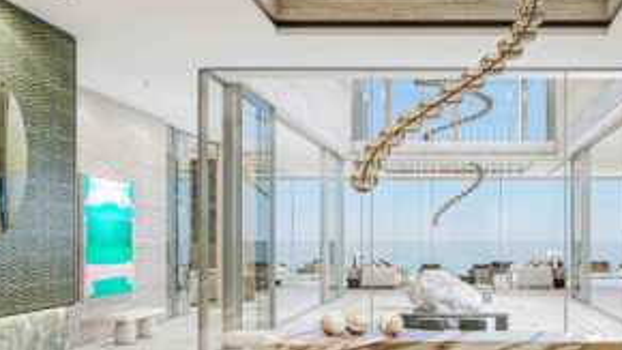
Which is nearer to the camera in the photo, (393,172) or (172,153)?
(172,153)

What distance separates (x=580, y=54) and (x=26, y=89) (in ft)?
15.2

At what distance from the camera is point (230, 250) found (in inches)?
339

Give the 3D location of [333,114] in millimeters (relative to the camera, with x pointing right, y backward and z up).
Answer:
(380, -12235, 913)

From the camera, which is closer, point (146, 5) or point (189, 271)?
point (146, 5)

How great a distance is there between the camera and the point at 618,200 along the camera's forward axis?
30.6 ft

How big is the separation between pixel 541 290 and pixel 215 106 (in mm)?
11032

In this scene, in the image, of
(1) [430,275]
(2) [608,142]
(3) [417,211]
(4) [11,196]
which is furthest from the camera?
(3) [417,211]

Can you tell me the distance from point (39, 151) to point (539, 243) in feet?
42.2

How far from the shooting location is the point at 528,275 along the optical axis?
57.2 ft

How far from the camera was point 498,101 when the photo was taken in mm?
12803

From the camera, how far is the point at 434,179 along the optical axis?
15.9 metres

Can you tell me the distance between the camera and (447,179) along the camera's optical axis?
1642 centimetres

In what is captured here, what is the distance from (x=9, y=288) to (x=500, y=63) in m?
3.92

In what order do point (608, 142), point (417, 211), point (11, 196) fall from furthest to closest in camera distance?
point (417, 211)
point (608, 142)
point (11, 196)

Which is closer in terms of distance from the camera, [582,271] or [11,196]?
[11,196]

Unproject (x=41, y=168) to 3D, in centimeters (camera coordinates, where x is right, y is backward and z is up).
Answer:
(-205, -662, 3)

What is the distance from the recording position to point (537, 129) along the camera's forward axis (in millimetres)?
14849

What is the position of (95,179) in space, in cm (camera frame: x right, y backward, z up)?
(-251, -1003, -8)

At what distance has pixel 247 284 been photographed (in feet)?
29.1

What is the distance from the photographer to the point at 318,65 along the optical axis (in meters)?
7.94

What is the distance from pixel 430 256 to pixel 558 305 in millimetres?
2700

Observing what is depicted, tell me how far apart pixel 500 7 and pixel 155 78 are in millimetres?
4146
